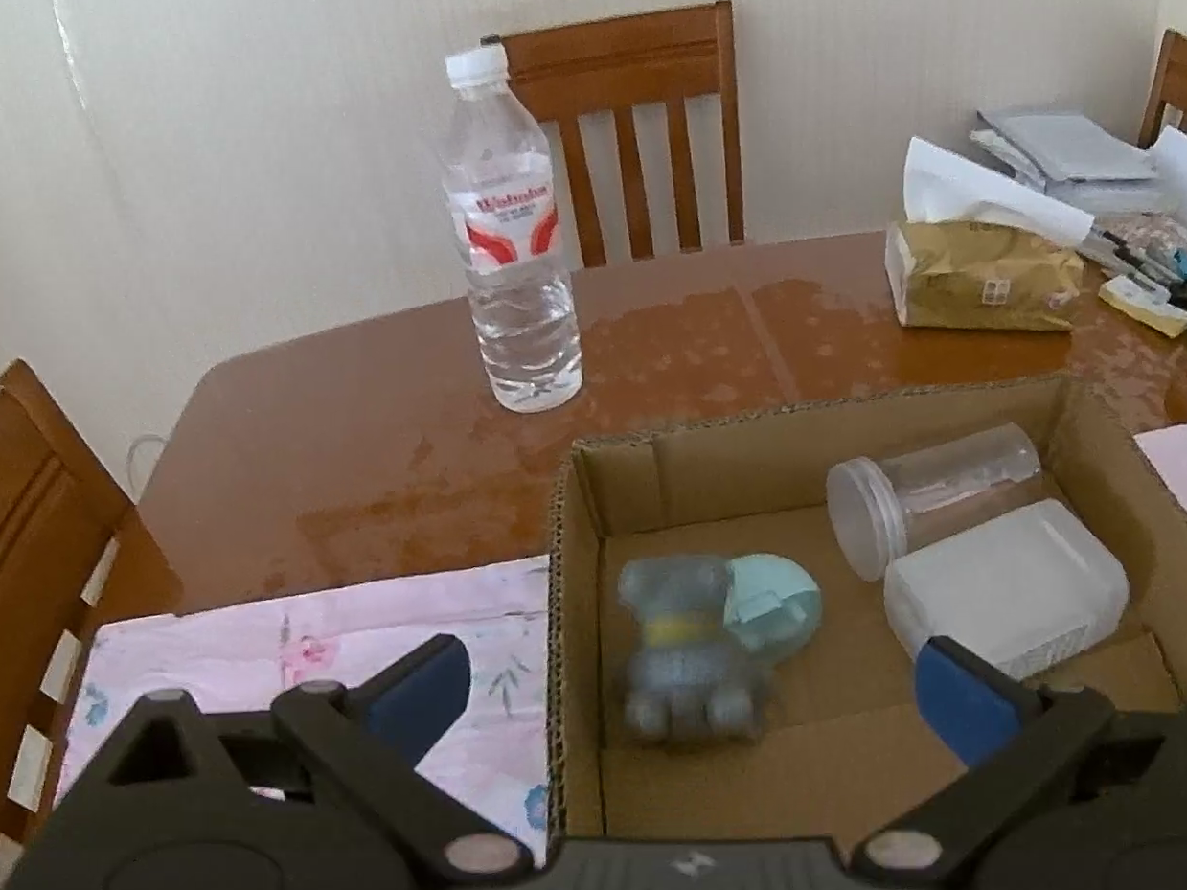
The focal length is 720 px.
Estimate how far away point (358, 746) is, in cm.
7.6
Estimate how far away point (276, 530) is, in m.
0.382
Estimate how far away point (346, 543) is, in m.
0.370
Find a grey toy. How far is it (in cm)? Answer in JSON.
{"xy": [693, 684], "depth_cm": 23.6}
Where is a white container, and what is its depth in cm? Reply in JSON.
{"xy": [890, 507], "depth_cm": 27.8}
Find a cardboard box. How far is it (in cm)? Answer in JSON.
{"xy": [847, 753], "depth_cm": 25.1}
